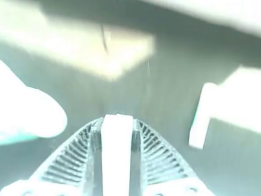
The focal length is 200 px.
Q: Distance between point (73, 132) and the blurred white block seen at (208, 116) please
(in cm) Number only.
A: 20.0
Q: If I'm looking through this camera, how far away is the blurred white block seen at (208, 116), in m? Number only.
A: 0.306
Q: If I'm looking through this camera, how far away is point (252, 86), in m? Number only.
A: 0.325
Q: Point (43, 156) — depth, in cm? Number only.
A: 27.5
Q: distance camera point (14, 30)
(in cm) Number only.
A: 32.0
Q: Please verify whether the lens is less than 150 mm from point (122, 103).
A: no
